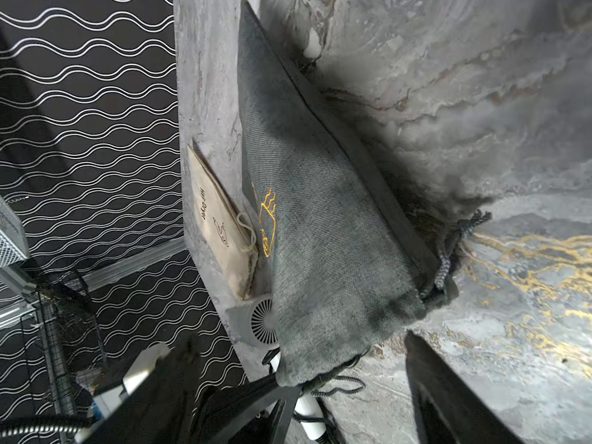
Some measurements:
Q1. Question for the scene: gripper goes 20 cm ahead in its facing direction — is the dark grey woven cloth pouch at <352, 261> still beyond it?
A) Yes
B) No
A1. B

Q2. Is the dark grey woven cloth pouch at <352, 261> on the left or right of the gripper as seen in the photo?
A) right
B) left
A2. A

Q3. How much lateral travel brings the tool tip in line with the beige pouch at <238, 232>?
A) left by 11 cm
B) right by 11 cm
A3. A

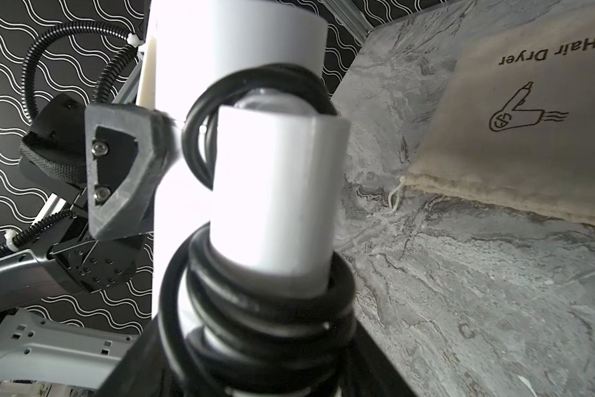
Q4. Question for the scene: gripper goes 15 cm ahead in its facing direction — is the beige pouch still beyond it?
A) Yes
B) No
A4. A

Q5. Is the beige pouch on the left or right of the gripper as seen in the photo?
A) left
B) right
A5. B

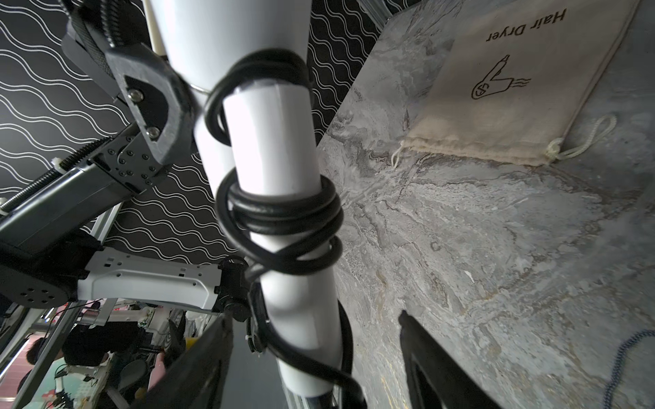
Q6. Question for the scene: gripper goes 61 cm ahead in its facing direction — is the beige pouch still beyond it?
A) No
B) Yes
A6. A

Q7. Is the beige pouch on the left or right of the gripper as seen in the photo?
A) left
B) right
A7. B

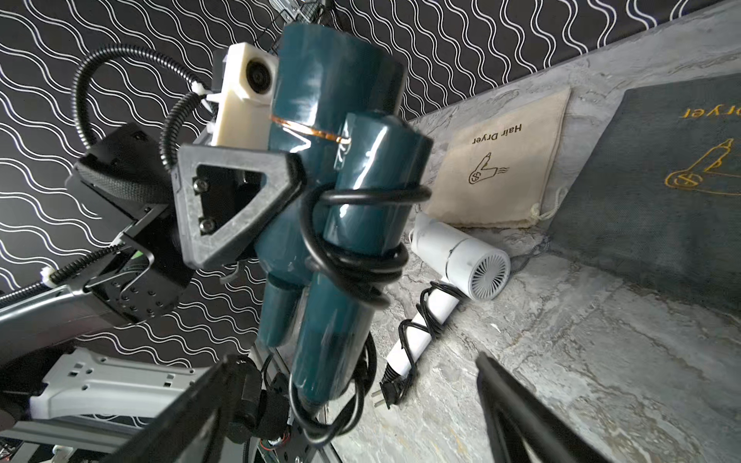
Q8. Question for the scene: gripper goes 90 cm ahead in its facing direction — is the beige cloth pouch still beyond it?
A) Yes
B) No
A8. B

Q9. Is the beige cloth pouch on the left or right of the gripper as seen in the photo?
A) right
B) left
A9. A

